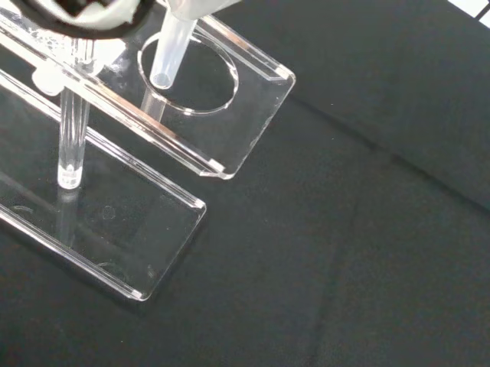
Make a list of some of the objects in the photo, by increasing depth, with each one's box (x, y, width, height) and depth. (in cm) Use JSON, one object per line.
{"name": "clear plastic test tube", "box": [57, 39, 37, 151], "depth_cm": 27.4}
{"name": "clear acrylic rack", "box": [0, 0, 295, 300], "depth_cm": 36.4}

